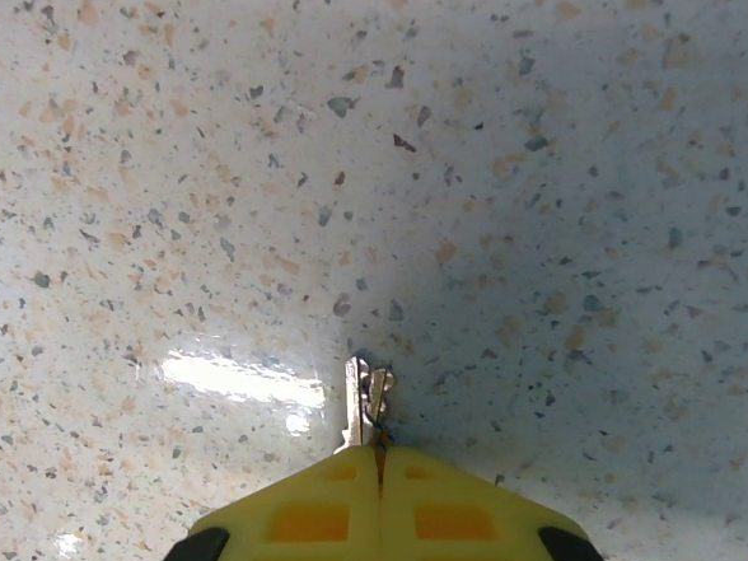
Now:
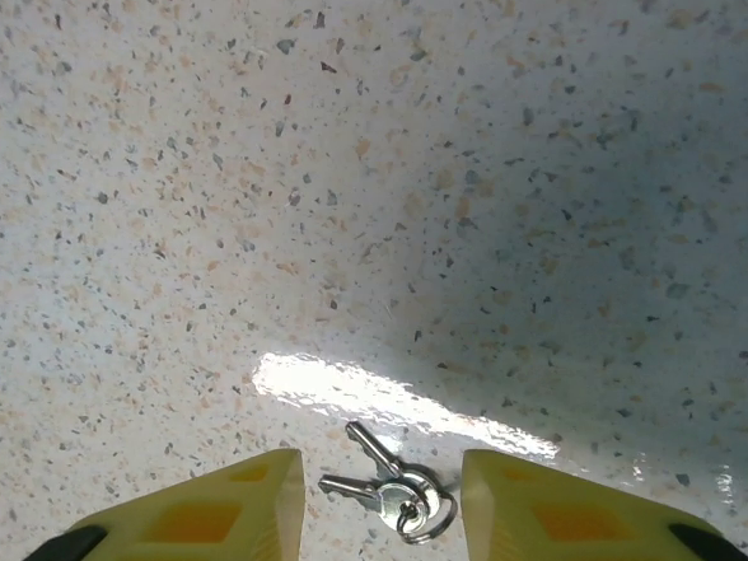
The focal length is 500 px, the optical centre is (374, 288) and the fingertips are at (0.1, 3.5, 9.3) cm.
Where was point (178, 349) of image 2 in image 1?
[160, 478]
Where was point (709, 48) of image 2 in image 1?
out of view
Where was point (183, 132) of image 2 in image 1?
[175, 205]
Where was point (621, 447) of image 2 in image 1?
out of view
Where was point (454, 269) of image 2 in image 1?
[555, 408]
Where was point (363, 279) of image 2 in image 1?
[432, 412]
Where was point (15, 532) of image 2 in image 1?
out of view
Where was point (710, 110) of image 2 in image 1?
out of view
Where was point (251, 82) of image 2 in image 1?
[284, 148]
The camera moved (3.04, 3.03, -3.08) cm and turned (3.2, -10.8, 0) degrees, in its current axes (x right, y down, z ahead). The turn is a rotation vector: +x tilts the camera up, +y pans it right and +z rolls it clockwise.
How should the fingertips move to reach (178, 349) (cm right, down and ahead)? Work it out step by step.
Match in image 1: (160, 478)
Lens distortion: small
Without the rotation = (160, 478) rotated by (-3.2, 10.8, 0) degrees = (261, 498)
Disparity in y = 498 − 349 = 149 px
Pixels from centre = 498 − 288 = 210 px
Depth = (focal length × move down − pixels from centre × move ahead) / disparity = (500 × 3.03 − 210 × (-3.08)) / 149 = (1515 − (-646.8)) / 149 = 2161.8 / 149 = 14.5 cm
Right of the camera = (x − centre x) × depth / focal length = (178 − 374) × 14.5 / 500 = -5.7 cm
Down from the camera = (y − centre y) × depth / focal length = (349 − 288) × 14.5 / 500 = 1.8 cm
From the fingertips = (right, down, depth) − fingertips = (-5.7, 1.8, 14.5) − (0.1, 3.5, 9.3) = (-5.8, -1.7, 5.2) cm
If I closed now, would that point be between the fingertips? no
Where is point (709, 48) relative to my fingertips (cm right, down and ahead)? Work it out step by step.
Match in image 1: out of view, so can't triangulate
Estimated depth ≈ 8.6 cm
Right of the camera = (x − centre x) × depth / focal length = (709 − 374) × 8.6 / 500 = 5.8 cm
Down from the camera = (y − centre y) × depth / focal length = (48 − 288) × 8.6 / 500 = -4.1 cm
From the fingertips = (right, down, depth) − fingertips = (5.8, -4.1, 8.6) − (0.1, 3.5, 9.3) = (5.7, -7.6, -0.7) cm
If I closed now, would that point be between the fingertips? no
